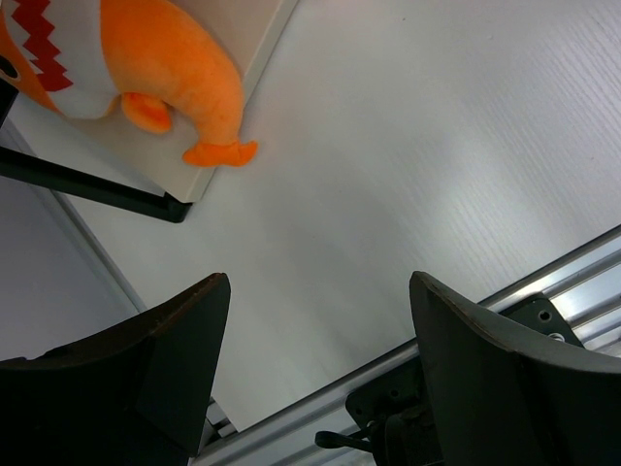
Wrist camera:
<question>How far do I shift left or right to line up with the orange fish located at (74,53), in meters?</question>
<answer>Left by 0.154m</answer>
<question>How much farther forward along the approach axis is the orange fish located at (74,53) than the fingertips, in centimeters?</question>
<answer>About 15.5cm</answer>
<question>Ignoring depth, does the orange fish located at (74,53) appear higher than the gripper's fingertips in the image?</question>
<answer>Yes</answer>
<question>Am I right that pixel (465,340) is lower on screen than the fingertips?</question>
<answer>Yes</answer>
